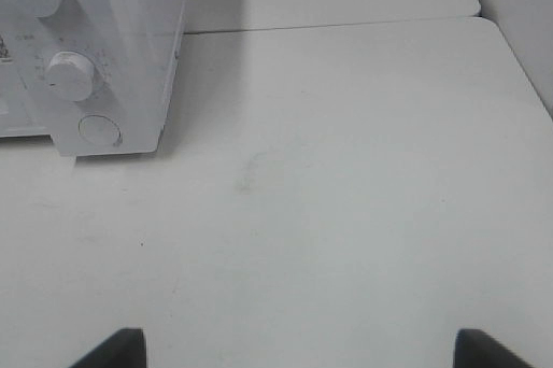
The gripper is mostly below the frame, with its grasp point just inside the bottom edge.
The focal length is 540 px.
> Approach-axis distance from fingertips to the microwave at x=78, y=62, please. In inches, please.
13.8 inches forward.
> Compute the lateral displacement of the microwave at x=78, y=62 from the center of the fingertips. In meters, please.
0.170 meters to the left, approximately.
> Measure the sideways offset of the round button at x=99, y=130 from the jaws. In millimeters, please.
From here, 177 millimeters to the left.
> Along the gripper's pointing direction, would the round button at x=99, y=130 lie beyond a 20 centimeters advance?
Yes.
